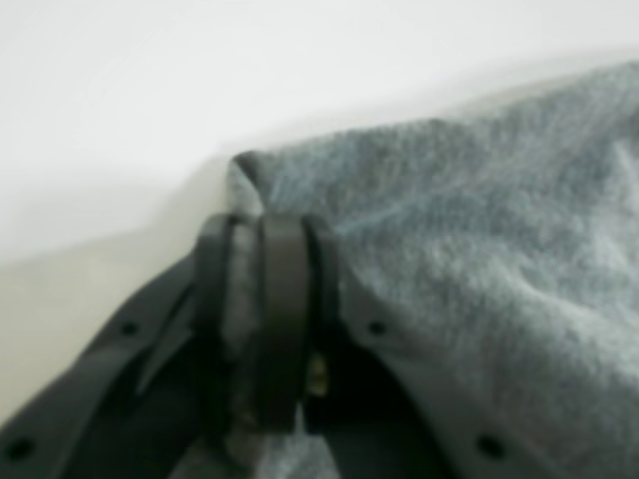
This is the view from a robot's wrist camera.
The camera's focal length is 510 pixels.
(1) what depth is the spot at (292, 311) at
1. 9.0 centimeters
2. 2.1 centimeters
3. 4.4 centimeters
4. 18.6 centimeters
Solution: 1. 9.0 centimeters
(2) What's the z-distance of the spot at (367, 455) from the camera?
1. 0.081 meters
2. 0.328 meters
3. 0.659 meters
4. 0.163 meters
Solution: 1. 0.081 meters
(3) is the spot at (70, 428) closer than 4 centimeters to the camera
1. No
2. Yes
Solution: 1. No
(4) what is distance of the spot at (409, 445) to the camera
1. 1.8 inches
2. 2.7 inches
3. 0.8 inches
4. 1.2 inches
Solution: 2. 2.7 inches
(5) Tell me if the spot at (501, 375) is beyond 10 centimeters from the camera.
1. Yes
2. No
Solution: 1. Yes
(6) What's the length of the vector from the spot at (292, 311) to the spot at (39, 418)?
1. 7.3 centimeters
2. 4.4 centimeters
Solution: 2. 4.4 centimeters
